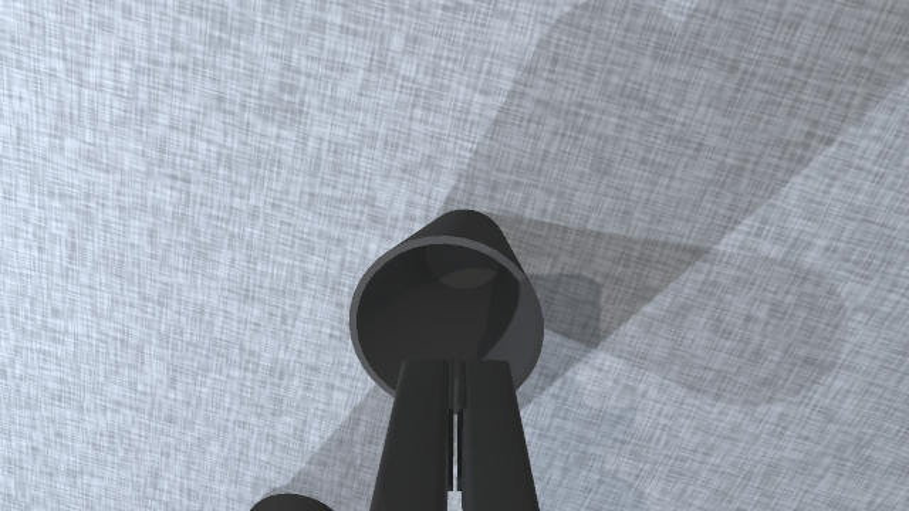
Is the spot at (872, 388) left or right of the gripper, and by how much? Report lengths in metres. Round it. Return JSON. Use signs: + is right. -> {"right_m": 0.26}
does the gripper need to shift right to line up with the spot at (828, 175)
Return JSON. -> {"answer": true}
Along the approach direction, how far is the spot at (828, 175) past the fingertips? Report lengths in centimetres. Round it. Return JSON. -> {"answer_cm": 18}
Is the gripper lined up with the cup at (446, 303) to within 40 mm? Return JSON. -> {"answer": false}
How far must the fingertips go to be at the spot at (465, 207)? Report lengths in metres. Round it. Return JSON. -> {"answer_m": 0.19}
